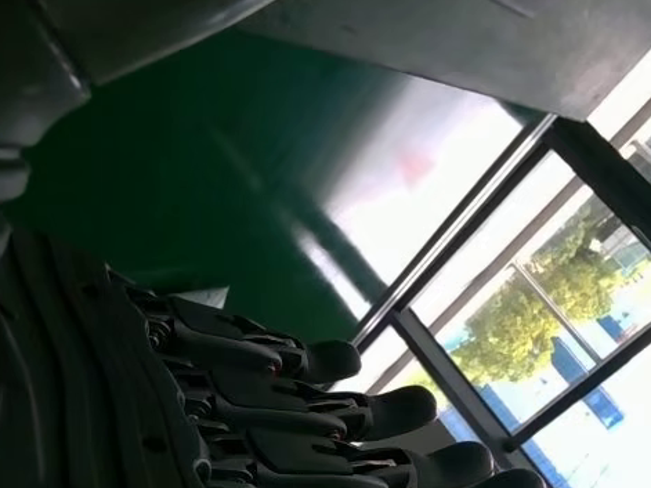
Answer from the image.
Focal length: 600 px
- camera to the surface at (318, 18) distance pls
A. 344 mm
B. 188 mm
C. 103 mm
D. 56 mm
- A.
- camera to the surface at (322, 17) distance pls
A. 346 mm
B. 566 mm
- A.
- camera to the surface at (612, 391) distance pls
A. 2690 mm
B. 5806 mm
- A.
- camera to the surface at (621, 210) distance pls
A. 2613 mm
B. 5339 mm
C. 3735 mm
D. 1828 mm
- A.
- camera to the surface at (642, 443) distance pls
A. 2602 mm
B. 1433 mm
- A.
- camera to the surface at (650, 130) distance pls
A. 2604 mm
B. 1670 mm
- A.
